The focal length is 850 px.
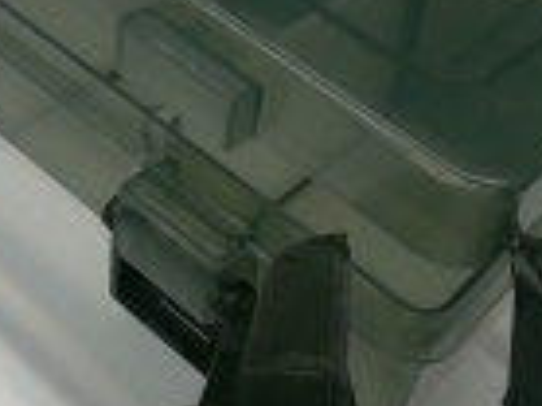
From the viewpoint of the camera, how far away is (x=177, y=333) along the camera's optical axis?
13.7cm

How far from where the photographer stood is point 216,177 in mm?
98

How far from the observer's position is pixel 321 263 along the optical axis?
8.9 cm

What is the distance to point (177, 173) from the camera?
10.4 cm

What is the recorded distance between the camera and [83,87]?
0.114m

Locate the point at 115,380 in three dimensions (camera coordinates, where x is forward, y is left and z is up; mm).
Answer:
(141, 25, -29)

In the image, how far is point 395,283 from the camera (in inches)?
3.55

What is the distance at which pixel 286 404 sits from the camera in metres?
0.070

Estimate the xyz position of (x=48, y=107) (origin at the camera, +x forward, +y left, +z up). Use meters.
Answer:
(0.135, 0.033, 0.014)

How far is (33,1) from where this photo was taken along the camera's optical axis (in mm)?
124

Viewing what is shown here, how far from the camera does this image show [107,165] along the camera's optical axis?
13.1 cm

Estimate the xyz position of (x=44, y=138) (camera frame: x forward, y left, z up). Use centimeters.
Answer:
(15.2, 3.8, 1.1)
